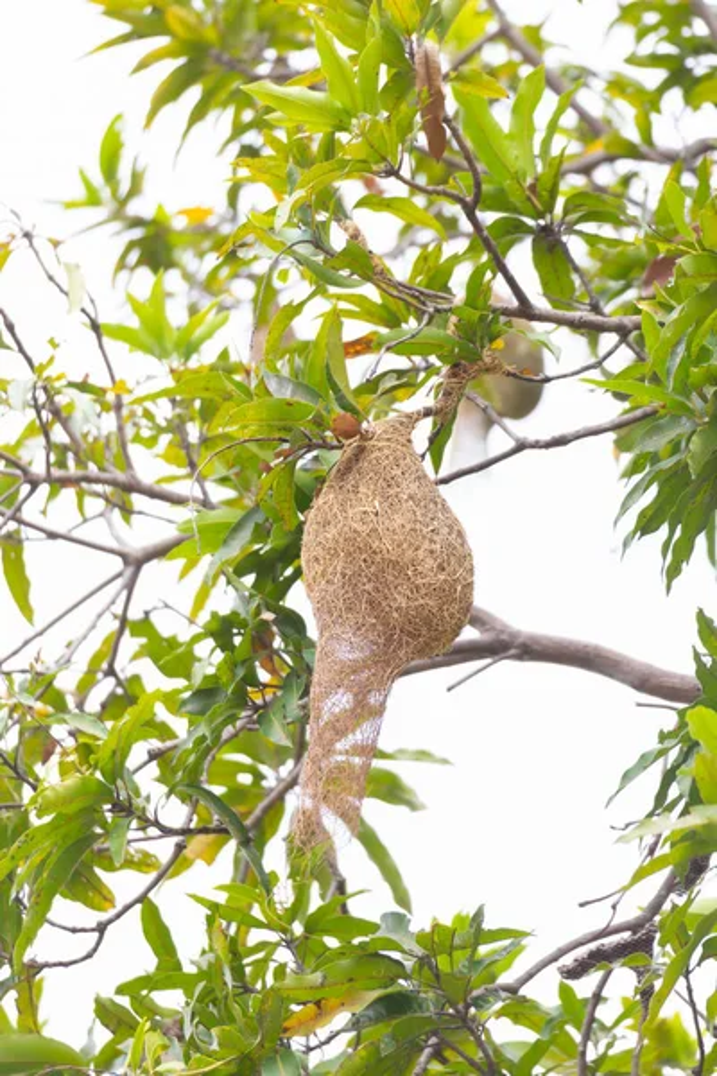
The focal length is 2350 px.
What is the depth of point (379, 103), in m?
2.359
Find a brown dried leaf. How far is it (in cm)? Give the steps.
Position in the image: (431, 97)
Opposite edges: (425, 42), (438, 160)
Span in pixels = sqrt((438 - 425)^2 + (160 - 42)^2) = 119 px
Physical span ≈ 11.7 cm
Distance from the camera = focal length * physical span / span in pixels = 2350 * 11.7 / 119 = 231.1 cm
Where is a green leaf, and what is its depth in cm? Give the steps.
Position in the image: (49, 893)
Opposite edges: (13, 967), (85, 834)
Span in pixels = sqrt((85 - 13)^2 + (967 - 834)^2) = 151 px
Physical span ≈ 16.0 cm
Distance from the camera = focal length * physical span / span in pixels = 2350 * 16.0 / 151 = 249.0 cm
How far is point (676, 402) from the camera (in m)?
2.290
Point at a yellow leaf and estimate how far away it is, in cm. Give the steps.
Position in the image: (327, 1012)
Opposite edges: (282, 1030), (382, 990)
Span in pixels = sqrt((382 - 282)^2 + (1030 - 990)^2) = 108 px
Physical span ≈ 11.0 cm
Distance from the camera = focal length * physical span / span in pixels = 2350 * 11.0 / 108 = 239.4 cm
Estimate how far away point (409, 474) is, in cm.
229.5
